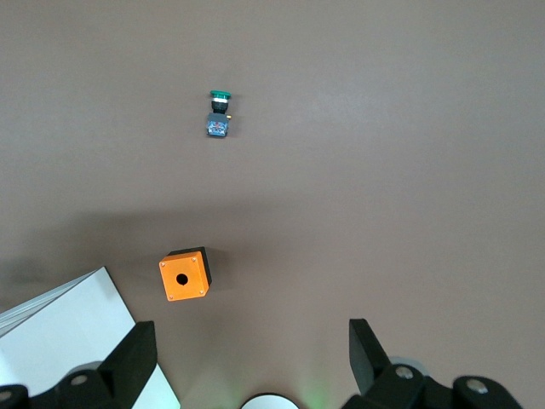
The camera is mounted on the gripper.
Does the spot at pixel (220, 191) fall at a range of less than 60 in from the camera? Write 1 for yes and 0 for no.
1
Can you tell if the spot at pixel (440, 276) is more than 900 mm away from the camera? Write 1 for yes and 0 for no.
0
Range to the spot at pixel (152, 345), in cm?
14.8 cm.
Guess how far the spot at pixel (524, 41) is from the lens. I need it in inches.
22.5 in.
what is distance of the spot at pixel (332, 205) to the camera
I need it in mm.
634 mm.
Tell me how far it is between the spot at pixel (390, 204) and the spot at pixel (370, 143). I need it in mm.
124 mm.
